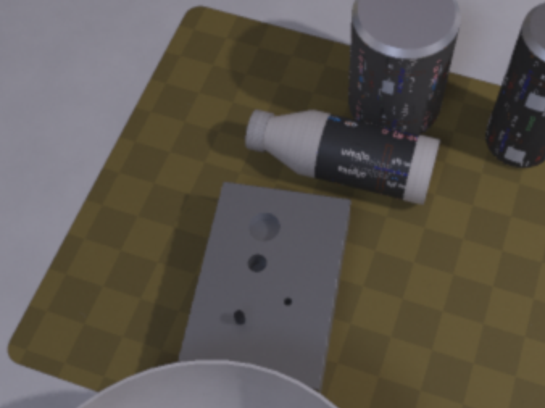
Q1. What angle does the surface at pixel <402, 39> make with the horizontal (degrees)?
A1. 0°

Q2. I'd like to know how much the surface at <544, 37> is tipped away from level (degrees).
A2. 1°

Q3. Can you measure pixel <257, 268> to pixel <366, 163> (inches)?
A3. 4.2 in

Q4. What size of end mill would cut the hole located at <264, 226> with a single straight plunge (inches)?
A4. 0.9 in

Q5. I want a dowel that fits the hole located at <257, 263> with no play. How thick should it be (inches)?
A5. 0.5 in

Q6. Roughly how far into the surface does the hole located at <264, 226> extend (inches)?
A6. 0.4 in

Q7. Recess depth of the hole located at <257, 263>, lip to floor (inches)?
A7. 0.7 in

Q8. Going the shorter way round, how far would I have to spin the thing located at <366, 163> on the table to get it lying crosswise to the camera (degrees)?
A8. 18°

